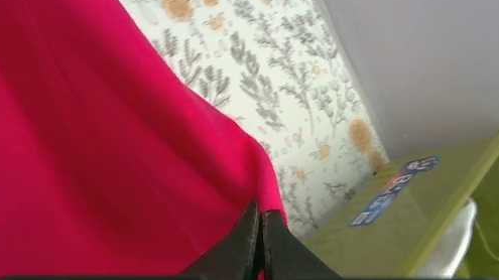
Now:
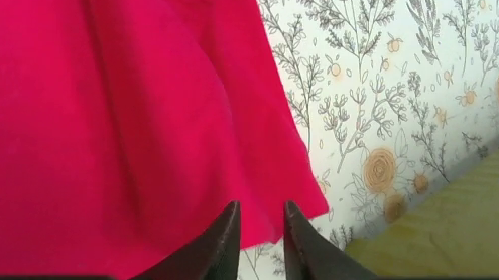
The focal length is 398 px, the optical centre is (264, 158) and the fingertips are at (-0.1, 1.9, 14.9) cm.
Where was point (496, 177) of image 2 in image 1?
[347, 222]
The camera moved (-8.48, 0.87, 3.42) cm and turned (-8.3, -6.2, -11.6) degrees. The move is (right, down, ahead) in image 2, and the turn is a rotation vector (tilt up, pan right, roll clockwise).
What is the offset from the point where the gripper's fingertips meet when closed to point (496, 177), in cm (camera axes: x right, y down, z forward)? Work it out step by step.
Match in image 1: (347, 222)
Lens distortion: small
Without the rotation = (347, 222) rotated by (8.3, 6.2, 11.6) degrees = (382, 185)
Disparity in x = 382 - 496 = -114 px
Pixels from centre = 382 - 264 = 118 px
Depth = (focal length * move right - pixels from centre * move ahead) / disparity = (398 * (-8.48) - 118 * 3.42) / (-114) = (-3375.04 - 403.56) / (-114) = -3778.6 / (-114) = 33.1 cm
Right of the camera ≈ 19.5 cm
Down from the camera ≈ 1.6 cm
From the fingertips = (right, down, depth) - fingertips = (19.5, 1.6, 33.1) - (-0.1, 1.9, 14.9) = (19.6, -0.3, 18.2) cm
Would closing now pinch that exact spot? no
